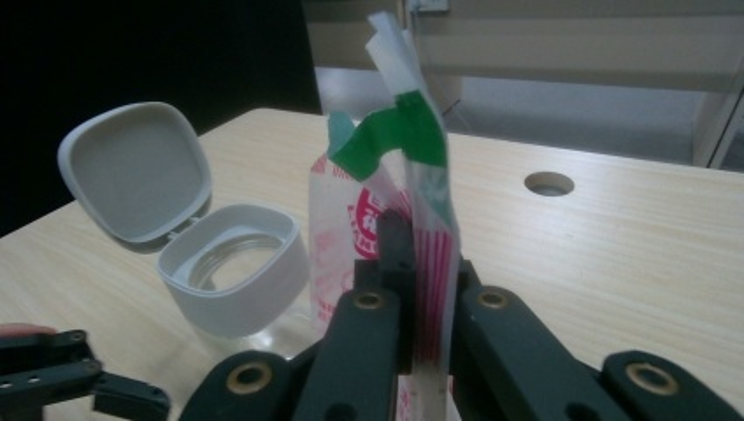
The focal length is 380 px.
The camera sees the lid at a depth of 0.215 meters.
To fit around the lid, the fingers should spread 0.076 meters.
